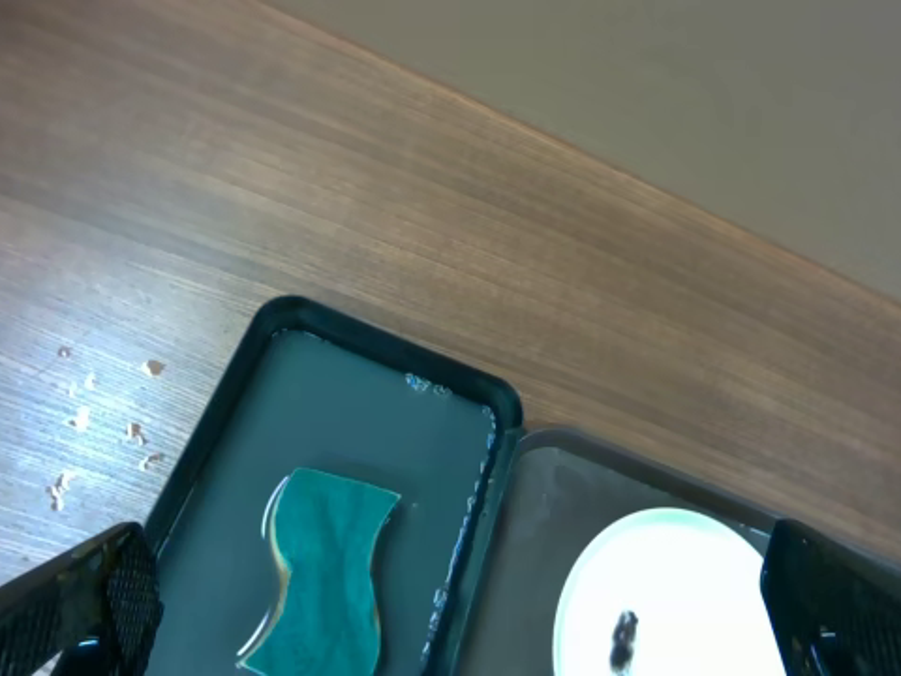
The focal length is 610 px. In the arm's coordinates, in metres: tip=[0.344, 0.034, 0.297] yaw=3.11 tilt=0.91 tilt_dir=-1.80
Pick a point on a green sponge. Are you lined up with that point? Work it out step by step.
Green sponge: at (320, 639)
Going straight down, the gripper lands at: (333, 596)
Offset right in the image ≈ -0.005 m
Offset up in the image ≈ -0.022 m
Image right, in the arm's axes = (cos(yaw), sin(yaw)) = (cos(3.11), sin(3.11)) = (-1.000, 0.032)
Image up, in the arm's axes = (-sin(yaw), cos(yaw)) = (-0.032, -1.000)
Move = offset right × image right + offset up × image up = -0.005 × (-1.000, 0.032) + (-0.022) × (-0.032, -1.000) = (0.006, 0.022) m
Goal = tip + move = (0.344, 0.034) + (0.006, 0.022) = (0.350, 0.056) m
Length of the move = √(0.006² + 0.022²) = 0.023 m
Lined up (within 0.02 m)? 0.023 ≥ 0.02, so no
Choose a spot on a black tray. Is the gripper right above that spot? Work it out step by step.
Black tray: at (344, 402)
Going straight down, the gripper lands at: (333, 596)
Offset right in the image ≈ -0.003 m
Offset up in the image ≈ 0.123 m
Image right, in the arm's axes = (cos(yaw), sin(yaw)) = (cos(3.11), sin(3.11)) = (-1.000, 0.032)
Image up, in the arm's axes = (-sin(yaw), cos(yaw)) = (-0.032, -1.000)
Move = offset right × image right + offset up × image up = -0.003 × (-1.000, 0.032) + 0.123 × (-0.032, -1.000) = (-0.001, -0.123) m
Goal = tip + move = (0.344, 0.034) + (-0.001, -0.123) = (0.343, -0.089) m
Length of the move = √((-0.001)² + (-0.123)²) = 0.123 m
Lined up (within 0.02 m)? 0.123 ≥ 0.02, so no
